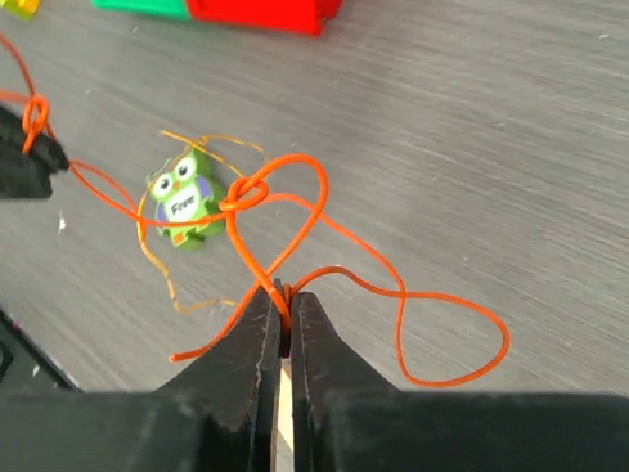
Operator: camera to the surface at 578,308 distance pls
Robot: Depth: 11.5 inches.
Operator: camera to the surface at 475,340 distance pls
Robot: Depth: 12.3 inches.
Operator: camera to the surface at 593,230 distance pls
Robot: Depth: 11.7 inches.
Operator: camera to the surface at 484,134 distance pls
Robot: Depth: 13.1 inches.
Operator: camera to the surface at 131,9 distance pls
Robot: Depth: 18.3 inches.
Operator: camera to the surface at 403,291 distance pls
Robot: Depth: 13.2 inches.
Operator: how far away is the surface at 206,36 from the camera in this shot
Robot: It's roughly 18.0 inches from the lens.
